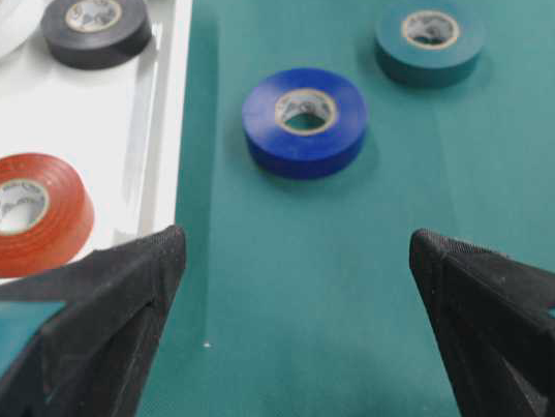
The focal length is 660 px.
In camera coordinates, point [366, 113] has a depth of 39.3 cm.
The range from the camera to point [493, 218] is 36.9 cm.
Measured from the camera, point [545, 326] is 9.7 cm away.
